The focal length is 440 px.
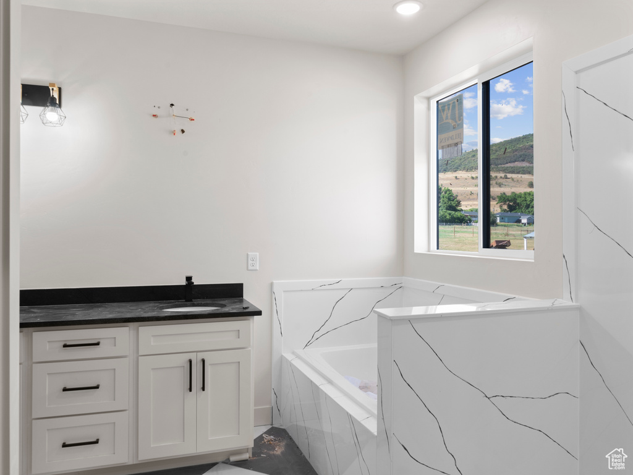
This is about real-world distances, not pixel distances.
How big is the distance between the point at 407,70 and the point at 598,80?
1585 mm

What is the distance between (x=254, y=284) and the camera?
2.88 m

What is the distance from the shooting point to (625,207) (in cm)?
175

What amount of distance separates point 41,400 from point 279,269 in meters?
1.46

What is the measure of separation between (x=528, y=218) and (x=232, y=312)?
1661 mm

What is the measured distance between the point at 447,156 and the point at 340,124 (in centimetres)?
77

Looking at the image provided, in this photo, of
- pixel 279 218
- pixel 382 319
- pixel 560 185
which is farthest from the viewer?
pixel 279 218

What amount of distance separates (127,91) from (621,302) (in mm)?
2753

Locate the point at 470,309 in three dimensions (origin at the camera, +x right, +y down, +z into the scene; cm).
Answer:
(61, 28, 174)

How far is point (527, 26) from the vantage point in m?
2.18

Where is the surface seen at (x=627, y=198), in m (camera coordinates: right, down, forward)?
(1.23, -0.15, 1.74)

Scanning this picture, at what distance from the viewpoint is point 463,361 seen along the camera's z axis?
5.60 feet

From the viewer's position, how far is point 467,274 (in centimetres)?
260

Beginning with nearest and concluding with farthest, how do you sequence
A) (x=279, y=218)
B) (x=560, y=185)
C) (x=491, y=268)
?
(x=560, y=185)
(x=491, y=268)
(x=279, y=218)

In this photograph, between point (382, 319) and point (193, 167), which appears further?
point (193, 167)

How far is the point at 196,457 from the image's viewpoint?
237 centimetres

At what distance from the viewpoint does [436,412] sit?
1658 millimetres

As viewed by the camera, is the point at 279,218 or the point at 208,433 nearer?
the point at 208,433

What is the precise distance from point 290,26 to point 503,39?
1251mm

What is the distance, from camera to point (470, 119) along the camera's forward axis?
2.83 meters

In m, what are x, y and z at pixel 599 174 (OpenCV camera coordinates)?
(1.18, -0.26, 1.83)

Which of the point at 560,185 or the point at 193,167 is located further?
the point at 193,167

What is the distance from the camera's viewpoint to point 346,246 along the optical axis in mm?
3100
